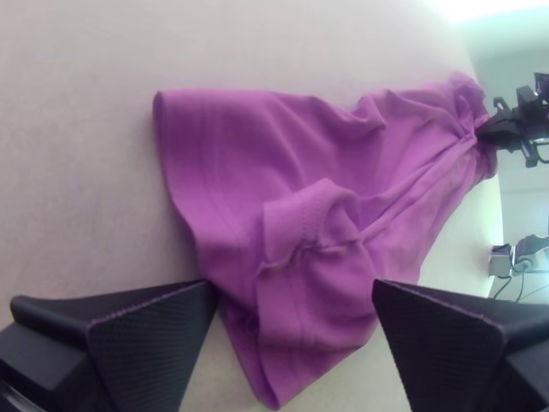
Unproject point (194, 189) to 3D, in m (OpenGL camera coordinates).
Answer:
(-0.034, 0.007, -0.114)

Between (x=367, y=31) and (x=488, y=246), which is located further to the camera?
(x=488, y=246)

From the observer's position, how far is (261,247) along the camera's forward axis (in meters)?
0.111

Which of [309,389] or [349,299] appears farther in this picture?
[309,389]

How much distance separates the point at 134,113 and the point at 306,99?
0.310 ft

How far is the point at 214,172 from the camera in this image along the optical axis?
0.119 metres

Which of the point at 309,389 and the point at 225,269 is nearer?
the point at 225,269

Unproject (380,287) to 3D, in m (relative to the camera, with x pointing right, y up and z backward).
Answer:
(0.041, -0.032, -0.100)

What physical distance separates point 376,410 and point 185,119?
279 millimetres

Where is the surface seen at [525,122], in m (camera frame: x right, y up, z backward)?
(0.399, 0.142, -0.296)

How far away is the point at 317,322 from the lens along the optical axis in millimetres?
122

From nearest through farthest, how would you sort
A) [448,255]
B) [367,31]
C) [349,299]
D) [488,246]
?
[349,299]
[367,31]
[448,255]
[488,246]

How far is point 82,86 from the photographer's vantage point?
8.6cm

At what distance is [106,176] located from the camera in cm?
9.4

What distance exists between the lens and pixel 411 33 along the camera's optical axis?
289mm

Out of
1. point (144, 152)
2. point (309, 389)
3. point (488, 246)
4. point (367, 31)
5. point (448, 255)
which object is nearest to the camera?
point (144, 152)

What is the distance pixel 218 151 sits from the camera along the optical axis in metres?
0.119

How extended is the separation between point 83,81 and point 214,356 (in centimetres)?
13.5

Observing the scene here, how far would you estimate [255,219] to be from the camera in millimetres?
120

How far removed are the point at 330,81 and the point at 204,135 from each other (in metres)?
0.107

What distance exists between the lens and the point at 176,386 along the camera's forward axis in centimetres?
7.4

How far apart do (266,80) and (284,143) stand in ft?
0.131

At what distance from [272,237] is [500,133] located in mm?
444
